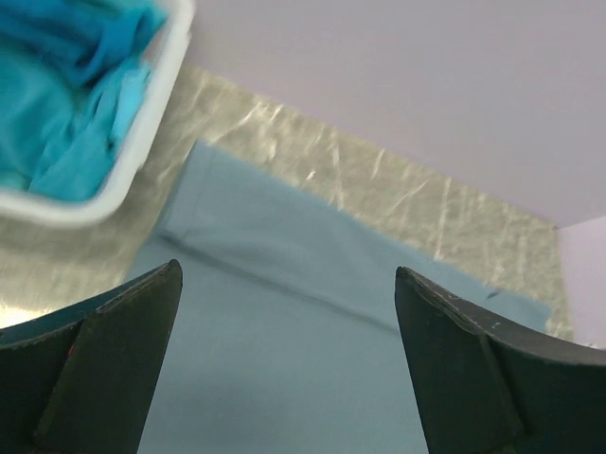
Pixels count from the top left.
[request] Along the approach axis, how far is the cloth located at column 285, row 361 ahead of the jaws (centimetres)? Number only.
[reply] 6.3
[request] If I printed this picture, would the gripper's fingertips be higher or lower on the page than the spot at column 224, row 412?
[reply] higher
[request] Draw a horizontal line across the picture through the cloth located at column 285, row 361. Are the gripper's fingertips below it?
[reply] no
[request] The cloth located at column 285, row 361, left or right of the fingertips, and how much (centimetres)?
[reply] 1.3 left
